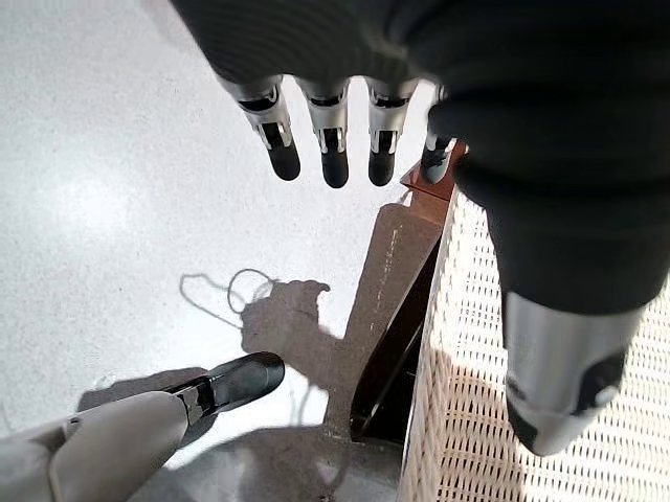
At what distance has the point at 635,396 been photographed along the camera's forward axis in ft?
0.872

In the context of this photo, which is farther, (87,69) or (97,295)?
(87,69)

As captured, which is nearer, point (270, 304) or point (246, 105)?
point (246, 105)

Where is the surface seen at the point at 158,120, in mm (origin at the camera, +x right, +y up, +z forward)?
(-320, 260, 573)

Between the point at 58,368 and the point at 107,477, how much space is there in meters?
0.337

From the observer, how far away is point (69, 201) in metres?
0.506

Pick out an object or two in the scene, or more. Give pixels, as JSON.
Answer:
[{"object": "basket", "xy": [462, 418]}, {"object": "low brown stand", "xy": [392, 344]}]

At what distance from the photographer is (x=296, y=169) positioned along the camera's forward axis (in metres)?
0.166

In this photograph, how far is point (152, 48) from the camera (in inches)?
23.79

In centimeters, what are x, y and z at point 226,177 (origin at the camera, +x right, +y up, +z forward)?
(-20.4, 16.4, 58.0)

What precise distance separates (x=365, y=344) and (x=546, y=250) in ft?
1.753

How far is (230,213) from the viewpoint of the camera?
0.566 metres

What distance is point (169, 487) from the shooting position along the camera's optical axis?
0.464 meters

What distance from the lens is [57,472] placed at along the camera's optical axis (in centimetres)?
18.8

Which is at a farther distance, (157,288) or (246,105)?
(157,288)

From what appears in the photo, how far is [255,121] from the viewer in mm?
133

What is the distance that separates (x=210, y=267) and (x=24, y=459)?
1.227ft

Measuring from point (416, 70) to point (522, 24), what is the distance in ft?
0.077
